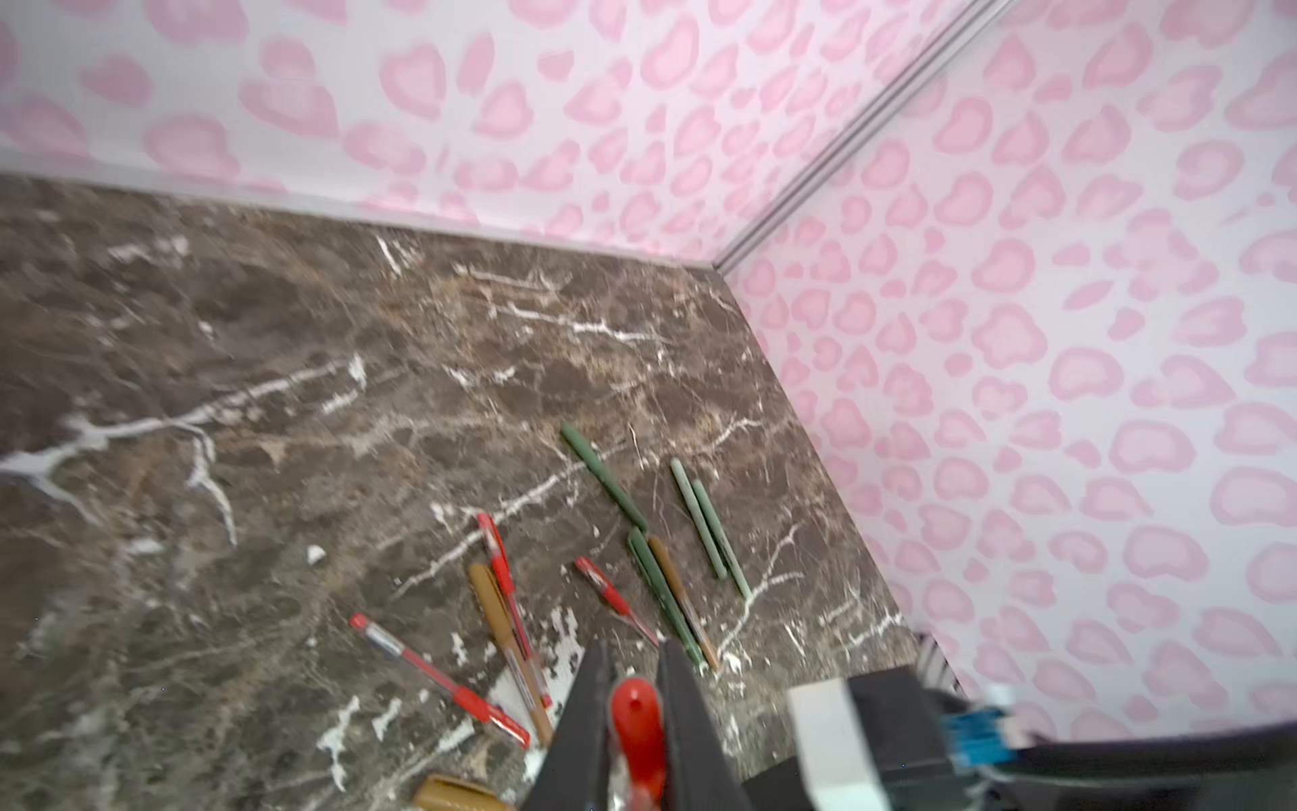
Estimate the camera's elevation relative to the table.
14.7 inches
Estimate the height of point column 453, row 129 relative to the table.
3.5 inches
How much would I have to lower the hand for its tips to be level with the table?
11.3 inches
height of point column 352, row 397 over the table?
0.0 inches
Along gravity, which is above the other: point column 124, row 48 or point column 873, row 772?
point column 873, row 772
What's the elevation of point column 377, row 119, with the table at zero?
3.1 inches
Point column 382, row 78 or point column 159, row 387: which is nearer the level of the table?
point column 159, row 387
